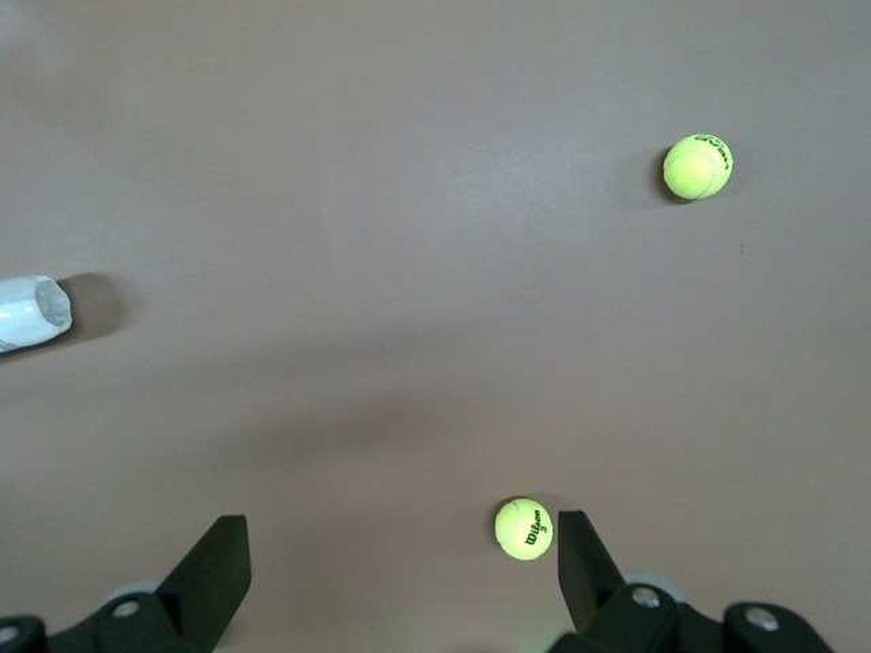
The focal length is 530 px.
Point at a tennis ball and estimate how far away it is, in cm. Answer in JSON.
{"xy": [697, 166], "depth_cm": 54.4}
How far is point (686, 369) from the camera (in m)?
0.629
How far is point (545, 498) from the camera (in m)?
0.658
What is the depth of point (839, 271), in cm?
60.7
